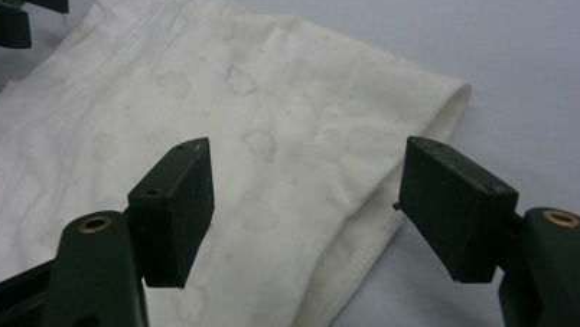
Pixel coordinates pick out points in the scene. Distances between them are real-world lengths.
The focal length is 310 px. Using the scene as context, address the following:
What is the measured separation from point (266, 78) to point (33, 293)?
0.417 feet

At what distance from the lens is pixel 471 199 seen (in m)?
0.069

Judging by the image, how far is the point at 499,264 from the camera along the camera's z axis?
0.070 meters

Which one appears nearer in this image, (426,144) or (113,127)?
(426,144)

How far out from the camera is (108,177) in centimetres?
14.5

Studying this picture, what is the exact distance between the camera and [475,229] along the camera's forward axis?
0.228 ft

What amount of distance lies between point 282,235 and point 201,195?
4.8 cm

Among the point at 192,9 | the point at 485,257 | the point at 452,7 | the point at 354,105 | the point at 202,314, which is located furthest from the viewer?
the point at 192,9

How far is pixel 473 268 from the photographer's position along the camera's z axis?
72 mm

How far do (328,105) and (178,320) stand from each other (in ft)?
0.346

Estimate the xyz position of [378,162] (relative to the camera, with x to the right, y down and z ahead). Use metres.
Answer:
(0.036, -0.001, 0.128)

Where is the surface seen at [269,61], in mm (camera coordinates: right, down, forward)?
(-11, -54, 165)

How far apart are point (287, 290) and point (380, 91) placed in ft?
0.298

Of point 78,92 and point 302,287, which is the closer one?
point 302,287

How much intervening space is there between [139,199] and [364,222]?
0.083 m

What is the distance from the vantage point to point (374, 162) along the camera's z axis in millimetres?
129

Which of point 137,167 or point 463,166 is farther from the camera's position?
point 137,167

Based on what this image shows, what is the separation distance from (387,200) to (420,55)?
74 mm

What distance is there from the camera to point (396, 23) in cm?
16.0

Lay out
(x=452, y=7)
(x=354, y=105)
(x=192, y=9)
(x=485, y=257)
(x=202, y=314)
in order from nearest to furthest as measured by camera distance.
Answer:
(x=485, y=257) < (x=202, y=314) < (x=354, y=105) < (x=452, y=7) < (x=192, y=9)

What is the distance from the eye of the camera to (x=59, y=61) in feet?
0.770

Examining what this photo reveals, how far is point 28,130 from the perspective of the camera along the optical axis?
0.205 meters

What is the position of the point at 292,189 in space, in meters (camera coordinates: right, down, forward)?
(0.001, 0.011, 0.134)
